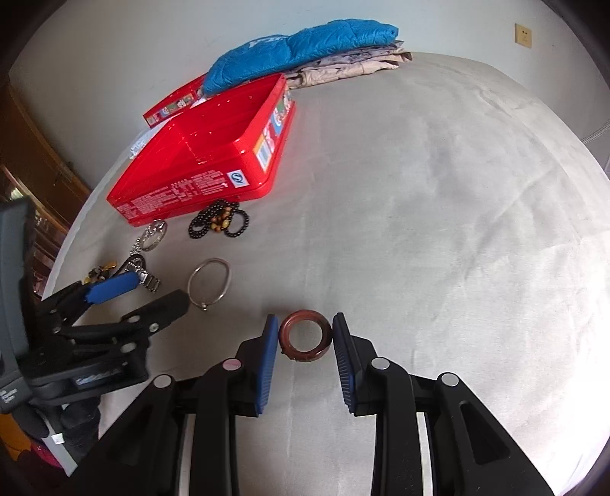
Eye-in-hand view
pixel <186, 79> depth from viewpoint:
61.3cm.
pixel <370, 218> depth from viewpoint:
18.0cm.
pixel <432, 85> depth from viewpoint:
28.9cm.
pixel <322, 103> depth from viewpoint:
31.7cm.
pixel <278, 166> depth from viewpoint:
24.9cm.
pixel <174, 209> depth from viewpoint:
24.9cm.
